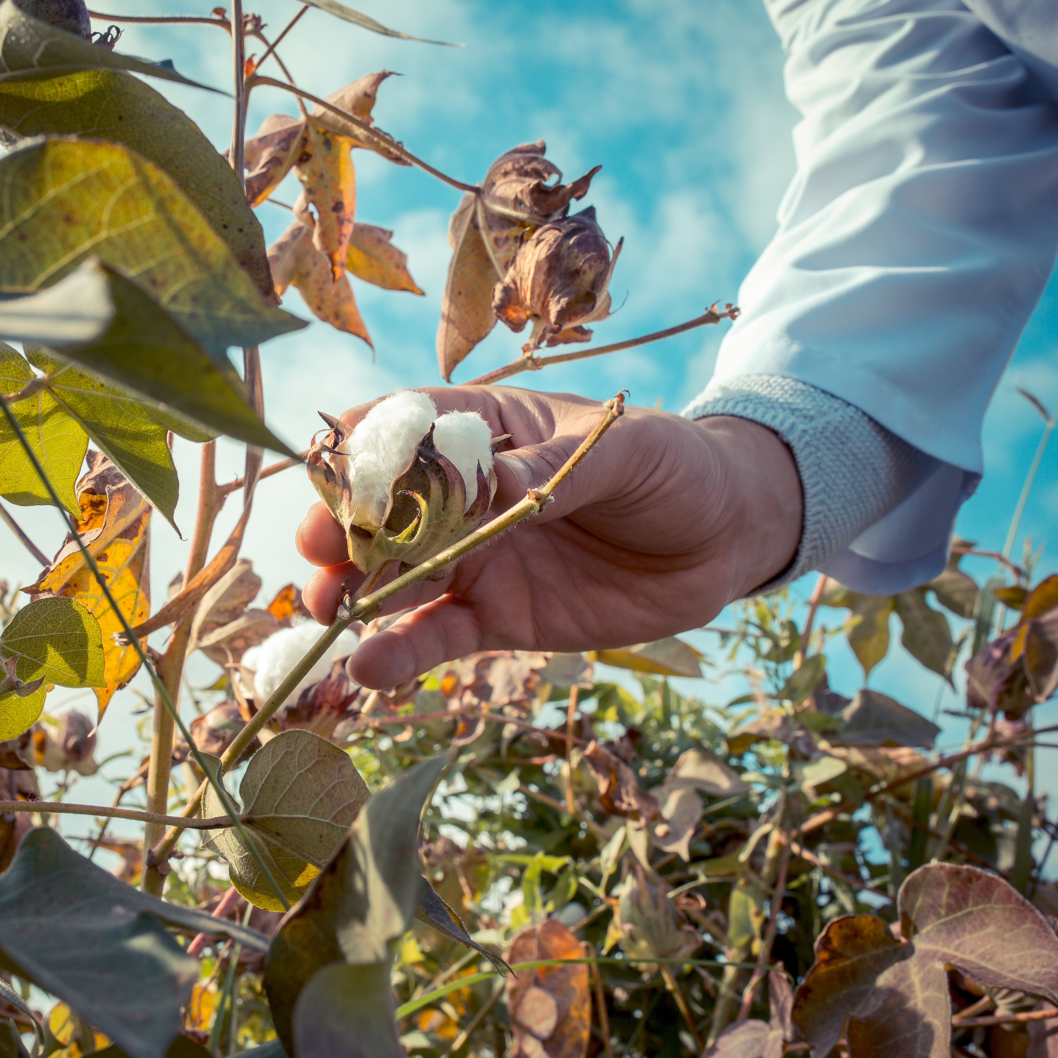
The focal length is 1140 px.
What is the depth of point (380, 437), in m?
0.319
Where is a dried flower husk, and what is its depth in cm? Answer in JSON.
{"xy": [407, 507], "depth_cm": 31.2}
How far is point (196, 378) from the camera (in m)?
0.205
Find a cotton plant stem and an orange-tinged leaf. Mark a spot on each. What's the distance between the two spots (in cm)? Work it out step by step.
Cotton plant stem: pixel (390, 590), depth ≈ 29.4 cm
Orange-tinged leaf: pixel (113, 559), depth ≈ 38.7 cm
Offset across the image ≈ 10.6 cm
Depth offset = 38.7 − 29.4 = 9.3 cm
Straight-line distance = √(offset across the image² + depth offset²) = √(10.6² + 9.3²) = 14.1 cm
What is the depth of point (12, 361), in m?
0.309
